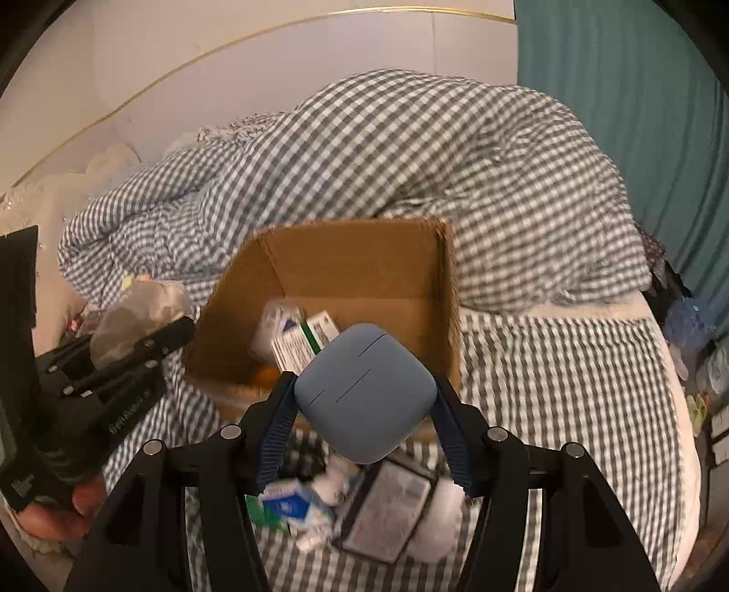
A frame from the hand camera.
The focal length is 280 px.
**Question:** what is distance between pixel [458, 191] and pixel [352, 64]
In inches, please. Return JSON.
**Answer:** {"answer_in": 36.1}

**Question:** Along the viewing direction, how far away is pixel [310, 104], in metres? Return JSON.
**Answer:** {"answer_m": 0.300}

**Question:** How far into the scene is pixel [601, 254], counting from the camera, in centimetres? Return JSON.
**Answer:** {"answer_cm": 30.4}

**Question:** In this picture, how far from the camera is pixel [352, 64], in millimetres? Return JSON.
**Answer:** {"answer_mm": 790}

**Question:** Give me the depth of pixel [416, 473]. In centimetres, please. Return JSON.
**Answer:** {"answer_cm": 24.0}

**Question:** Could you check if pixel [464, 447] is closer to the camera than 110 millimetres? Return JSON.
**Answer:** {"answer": true}

